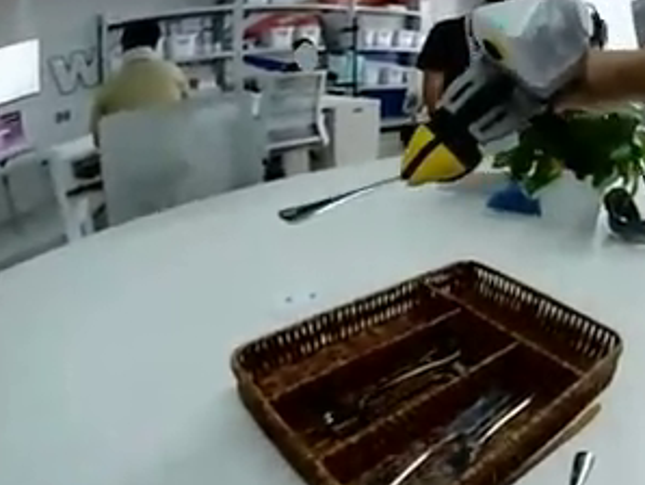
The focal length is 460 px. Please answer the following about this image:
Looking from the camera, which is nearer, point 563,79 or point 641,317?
point 563,79

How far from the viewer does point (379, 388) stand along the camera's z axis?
0.437m

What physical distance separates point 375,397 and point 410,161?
0.746ft

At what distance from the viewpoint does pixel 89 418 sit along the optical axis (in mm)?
433

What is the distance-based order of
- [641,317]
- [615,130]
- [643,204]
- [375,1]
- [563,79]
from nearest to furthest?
[563,79] < [641,317] < [615,130] < [643,204] < [375,1]

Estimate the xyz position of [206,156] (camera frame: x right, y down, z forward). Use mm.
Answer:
(-335, -247, 1266)

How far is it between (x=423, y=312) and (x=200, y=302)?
31.9cm

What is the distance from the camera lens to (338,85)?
4.027 metres

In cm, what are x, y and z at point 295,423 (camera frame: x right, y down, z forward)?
(-2.9, 16.5, 40.0)

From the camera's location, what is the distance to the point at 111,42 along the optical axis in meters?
4.024

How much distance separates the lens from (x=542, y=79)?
0.294 m

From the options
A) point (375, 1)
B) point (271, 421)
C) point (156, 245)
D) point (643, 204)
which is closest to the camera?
point (271, 421)

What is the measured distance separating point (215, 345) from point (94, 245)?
1.763 feet

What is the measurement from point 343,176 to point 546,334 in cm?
80.3

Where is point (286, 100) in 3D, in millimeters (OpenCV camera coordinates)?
(-267, -945, 2959)

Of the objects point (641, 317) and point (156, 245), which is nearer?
point (641, 317)

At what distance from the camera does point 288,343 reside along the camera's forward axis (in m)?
0.481

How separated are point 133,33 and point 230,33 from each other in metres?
2.801

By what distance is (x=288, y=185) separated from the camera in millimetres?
1171

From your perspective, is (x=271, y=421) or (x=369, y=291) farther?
(x=369, y=291)

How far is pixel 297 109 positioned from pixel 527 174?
7.723 feet

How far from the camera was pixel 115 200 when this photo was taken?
1165 mm

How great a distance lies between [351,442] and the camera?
0.337 meters
